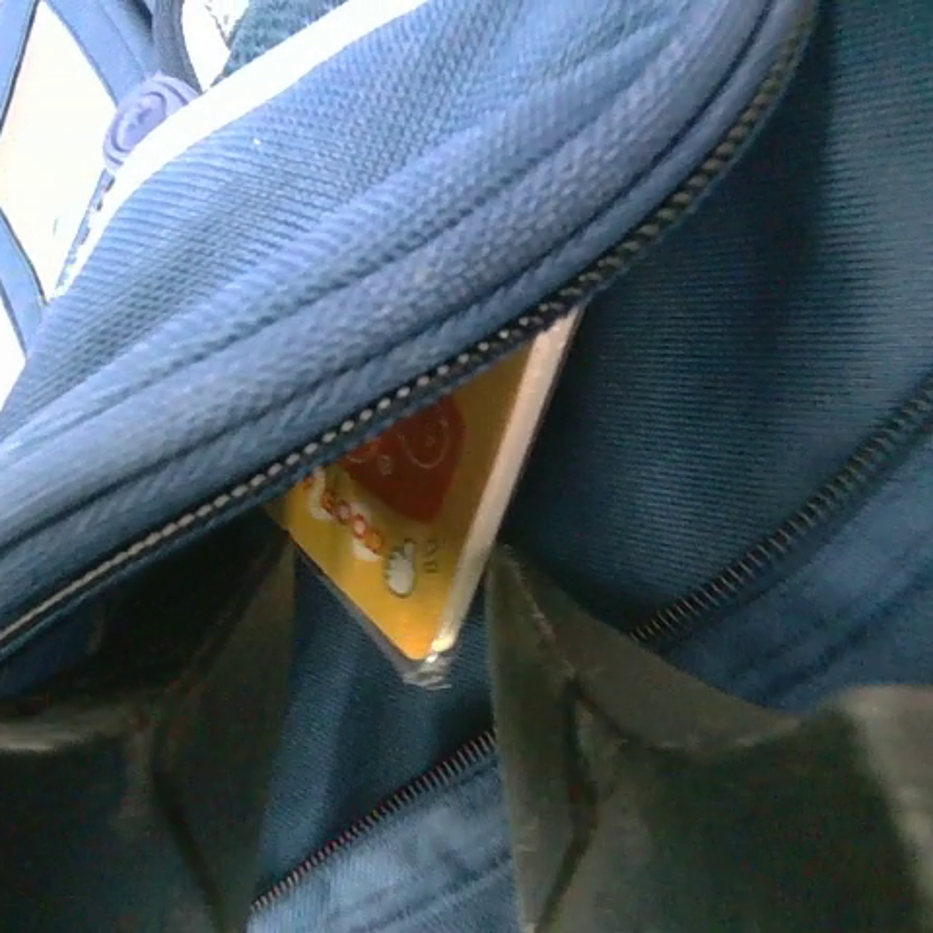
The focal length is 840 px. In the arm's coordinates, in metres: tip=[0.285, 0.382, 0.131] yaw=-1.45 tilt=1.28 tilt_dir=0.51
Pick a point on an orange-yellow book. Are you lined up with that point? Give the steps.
Orange-yellow book: pixel (418, 506)
Spot straight below the gripper: (384, 564)
Gap right in the image ≈ 0.025 m
Gap up in the image ≈ 0.006 m
Image right, in the arm's axes = (cos(yaw), sin(yaw)) = (cos(-1.45), sin(-1.45)) = (0.121, -0.993)
Image up, in the arm's axes = (-sin(yaw), cos(yaw)) = (0.993, 0.121)
Move = gap right · image right + gap up · image up = 0.025 · (0.121, -0.993) + 0.006 · (0.993, 0.121) = (0.009, -0.024) m
Goal = tip + move = (0.285, 0.382) + (0.009, -0.024) = (0.294, 0.358) m
Distance to move = √(0.009² + (-0.024)²) = 0.026 m
Lined up (within 0.02 m)? 0.026 ≥ 0.02, so no
